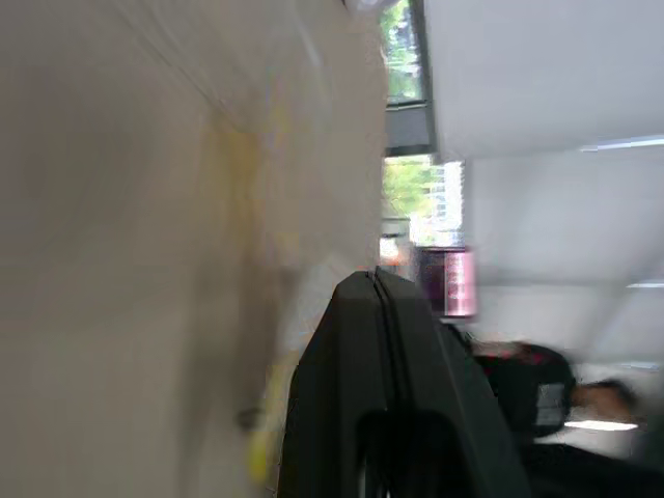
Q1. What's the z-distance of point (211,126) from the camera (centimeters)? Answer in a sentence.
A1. The camera is separated from point (211,126) by 20.6 centimeters.

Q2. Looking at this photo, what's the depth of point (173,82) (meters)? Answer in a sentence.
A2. Point (173,82) sits 0.178 meters from the camera.

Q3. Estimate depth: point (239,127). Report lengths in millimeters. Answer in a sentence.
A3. Relative to the camera, point (239,127) sits at a depth of 230 millimeters.

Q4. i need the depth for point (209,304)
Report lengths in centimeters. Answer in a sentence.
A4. The z-distance from the camera to point (209,304) is 21.5 centimeters.

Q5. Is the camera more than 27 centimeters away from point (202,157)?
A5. No

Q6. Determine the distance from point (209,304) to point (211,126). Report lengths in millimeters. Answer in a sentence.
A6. Taking depth into account, point (209,304) and point (211,126) are 92 millimeters apart.

